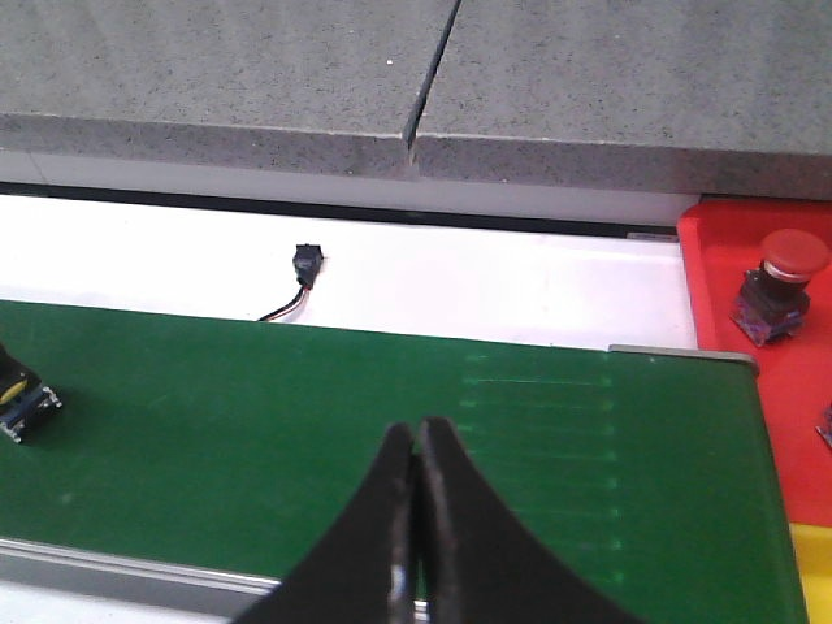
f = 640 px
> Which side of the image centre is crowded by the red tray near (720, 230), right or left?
right
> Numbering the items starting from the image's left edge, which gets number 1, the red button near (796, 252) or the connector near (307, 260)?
the connector
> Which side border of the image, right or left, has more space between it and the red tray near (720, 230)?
left
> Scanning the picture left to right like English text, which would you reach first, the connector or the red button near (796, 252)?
the connector
